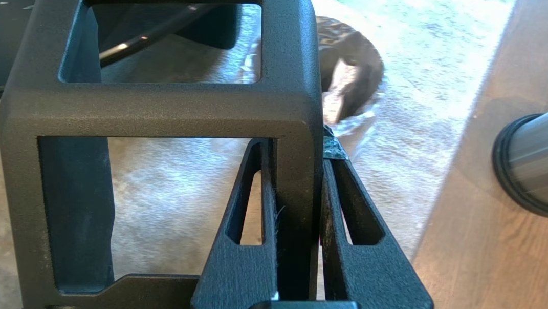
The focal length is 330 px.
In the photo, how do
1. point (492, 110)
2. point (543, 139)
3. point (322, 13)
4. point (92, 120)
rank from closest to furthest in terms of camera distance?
point (92, 120) < point (322, 13) < point (543, 139) < point (492, 110)

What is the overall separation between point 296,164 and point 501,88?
862 millimetres

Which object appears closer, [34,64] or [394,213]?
[34,64]

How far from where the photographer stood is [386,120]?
73.6cm

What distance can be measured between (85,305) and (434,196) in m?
0.709

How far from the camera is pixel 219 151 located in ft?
2.364

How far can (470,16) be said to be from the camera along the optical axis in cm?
80.7

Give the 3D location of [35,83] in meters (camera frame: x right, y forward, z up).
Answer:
(-0.069, 0.093, 0.021)

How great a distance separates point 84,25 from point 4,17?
1.084 ft

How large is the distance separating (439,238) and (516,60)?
475 mm

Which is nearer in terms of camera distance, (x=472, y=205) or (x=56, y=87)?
(x=56, y=87)

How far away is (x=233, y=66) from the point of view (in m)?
0.766

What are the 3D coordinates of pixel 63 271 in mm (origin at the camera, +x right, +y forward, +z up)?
(-69, 105, -39)

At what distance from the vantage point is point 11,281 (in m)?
0.648

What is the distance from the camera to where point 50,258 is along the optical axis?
0.328ft

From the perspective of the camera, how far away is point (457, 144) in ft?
2.370

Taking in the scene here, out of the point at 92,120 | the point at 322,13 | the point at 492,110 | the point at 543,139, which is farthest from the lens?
the point at 492,110

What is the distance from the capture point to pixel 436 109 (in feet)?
2.439

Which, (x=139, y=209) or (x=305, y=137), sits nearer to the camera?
(x=305, y=137)

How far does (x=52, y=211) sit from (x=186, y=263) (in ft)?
1.964

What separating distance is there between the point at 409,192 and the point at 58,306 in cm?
68.7

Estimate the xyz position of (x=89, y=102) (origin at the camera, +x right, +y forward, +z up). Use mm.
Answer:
(-53, 91, 15)

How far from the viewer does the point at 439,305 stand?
0.629 m
